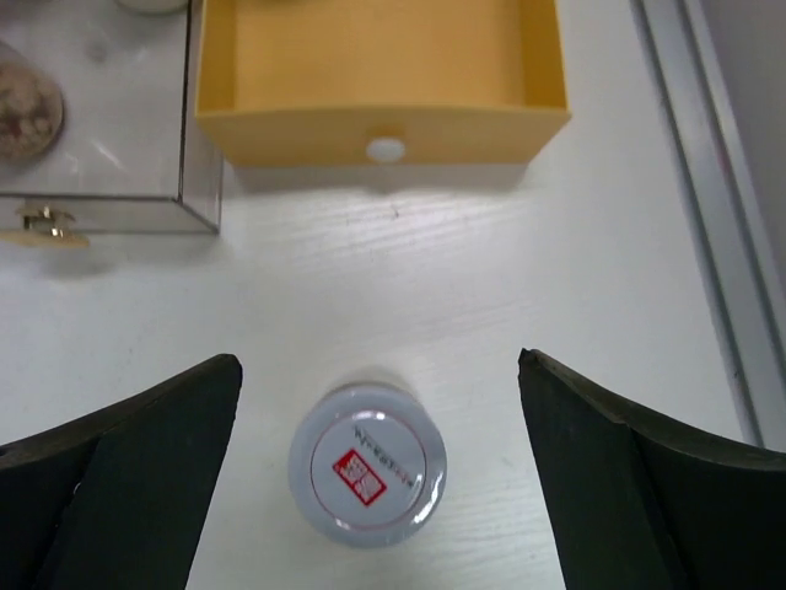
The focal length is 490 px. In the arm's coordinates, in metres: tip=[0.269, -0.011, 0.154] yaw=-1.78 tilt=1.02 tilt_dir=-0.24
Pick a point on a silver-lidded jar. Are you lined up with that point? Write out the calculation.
Silver-lidded jar: pixel (366, 466)
Where the gripper would land, going straight down: (379, 366)
Error right in the image ≈ -0.005 m
Error up in the image ≈ -0.038 m
Image right, in the arm's axes = (cos(yaw), sin(yaw)) = (cos(-1.78), sin(-1.78)) = (-0.208, -0.978)
Image up, in the arm's axes = (-sin(yaw), cos(yaw)) = (0.978, -0.208)
Move = error right × image right + error up × image up = -0.005 × (-0.208, -0.978) + (-0.038) × (0.978, -0.208) = (-0.036, 0.013) m
Target = tip + move = (0.269, -0.011) + (-0.036, 0.013) = (0.233, 0.002) m
Distance to move = √((-0.036)² + 0.013²) = 0.038 m
Lined up (within 0.02 m)? 0.038 ≥ 0.02, so no
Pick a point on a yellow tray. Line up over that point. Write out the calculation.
Yellow tray: pixel (380, 128)
Where the gripper would land, going straight down: (379, 366)
Error right in the image ≈ 0.001 m
Error up in the image ≈ 0.120 m
Image right, in the arm's axes = (cos(yaw), sin(yaw)) = (cos(-1.78), sin(-1.78)) = (-0.208, -0.978)
Image up, in the arm's axes = (-sin(yaw), cos(yaw)) = (0.978, -0.208)
Move = error right × image right + error up × image up = 0.001 × (-0.208, -0.978) + 0.120 × (0.978, -0.208) = (0.117, -0.026) m
Target = tip + move = (0.269, -0.011) + (0.117, -0.026) = (0.386, -0.037) m
Distance to move = √(0.117² + (-0.026)²) = 0.120 m
Lined up before the move (within 0.02 m)? 0.120 ≥ 0.02, so no
